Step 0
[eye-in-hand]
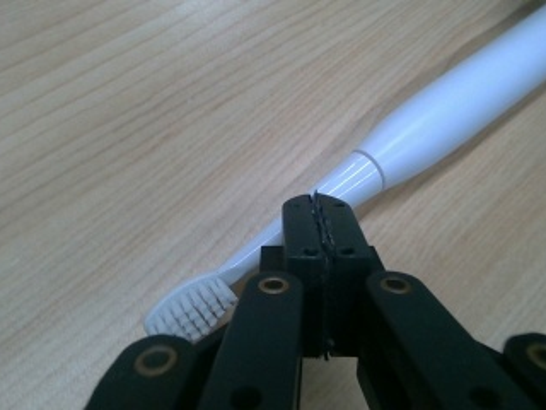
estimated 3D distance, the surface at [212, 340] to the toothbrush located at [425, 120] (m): 0.100
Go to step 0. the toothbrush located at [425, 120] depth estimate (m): 0.125
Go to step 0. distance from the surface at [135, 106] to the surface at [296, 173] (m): 0.066
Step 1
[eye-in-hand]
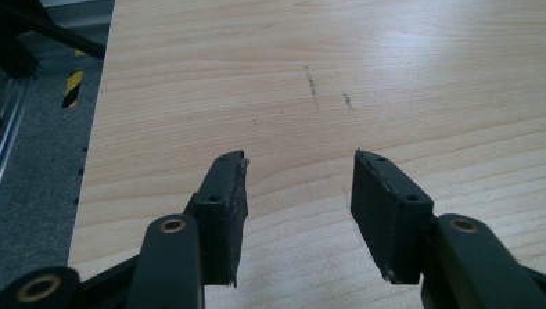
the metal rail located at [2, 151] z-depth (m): 0.957
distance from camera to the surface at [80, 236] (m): 0.156
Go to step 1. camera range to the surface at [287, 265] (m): 0.144
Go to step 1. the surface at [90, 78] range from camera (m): 1.127
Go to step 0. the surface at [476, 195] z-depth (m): 0.134
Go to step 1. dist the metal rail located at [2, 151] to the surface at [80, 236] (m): 1.118
